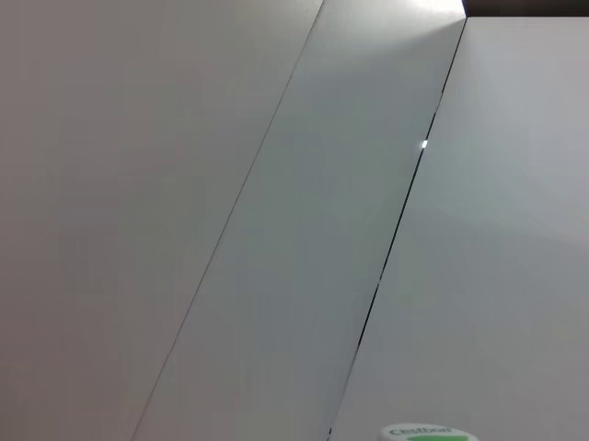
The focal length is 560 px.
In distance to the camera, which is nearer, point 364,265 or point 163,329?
point 163,329

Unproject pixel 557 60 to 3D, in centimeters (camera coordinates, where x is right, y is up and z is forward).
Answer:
(46.0, 28.0, 96.9)

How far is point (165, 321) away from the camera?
1.726ft

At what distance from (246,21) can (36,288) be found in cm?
32.6

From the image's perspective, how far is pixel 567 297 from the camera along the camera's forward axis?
79.2 cm

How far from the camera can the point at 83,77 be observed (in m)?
0.426

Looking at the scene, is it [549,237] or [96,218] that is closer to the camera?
[96,218]

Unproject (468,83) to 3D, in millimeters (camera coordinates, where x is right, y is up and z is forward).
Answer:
(325, 253, 1018)

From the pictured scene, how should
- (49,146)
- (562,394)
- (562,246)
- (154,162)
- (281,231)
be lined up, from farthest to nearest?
1. (562,246)
2. (562,394)
3. (281,231)
4. (154,162)
5. (49,146)

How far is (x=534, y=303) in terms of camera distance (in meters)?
0.805

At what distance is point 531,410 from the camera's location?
0.749 m

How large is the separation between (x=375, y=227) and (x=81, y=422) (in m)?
0.536

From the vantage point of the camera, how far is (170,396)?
54.5cm

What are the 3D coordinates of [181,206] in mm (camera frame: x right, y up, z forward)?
(-100, 16, 525)

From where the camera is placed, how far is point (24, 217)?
40.3cm

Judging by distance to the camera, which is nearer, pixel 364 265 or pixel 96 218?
pixel 96 218

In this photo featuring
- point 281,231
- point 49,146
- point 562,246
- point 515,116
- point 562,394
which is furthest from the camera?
point 515,116

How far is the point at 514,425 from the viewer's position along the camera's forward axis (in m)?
0.748

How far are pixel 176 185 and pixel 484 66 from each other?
72.4 centimetres

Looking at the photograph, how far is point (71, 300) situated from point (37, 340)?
3.8cm

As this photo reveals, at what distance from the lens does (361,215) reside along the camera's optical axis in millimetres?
831

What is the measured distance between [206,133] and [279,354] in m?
0.301

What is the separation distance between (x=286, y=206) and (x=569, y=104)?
1.818 feet
